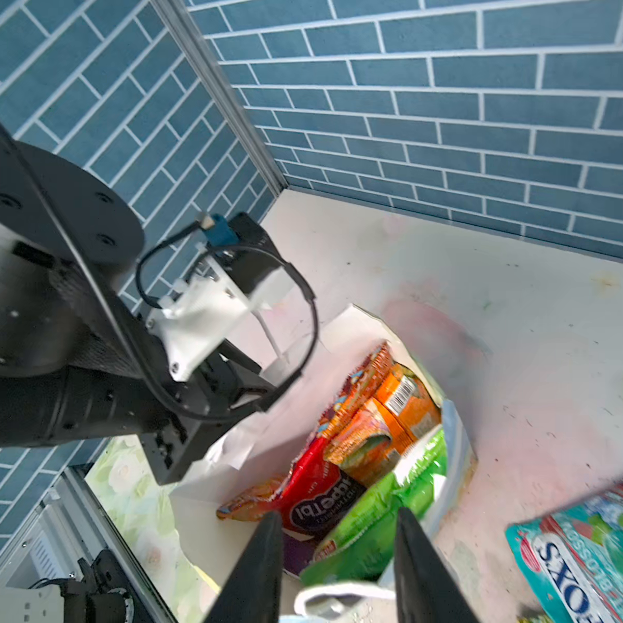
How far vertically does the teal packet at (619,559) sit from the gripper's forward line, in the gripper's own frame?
Down: 24.0cm.
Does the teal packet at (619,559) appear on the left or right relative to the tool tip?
Right.
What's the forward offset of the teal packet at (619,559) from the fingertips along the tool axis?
~13.9cm.
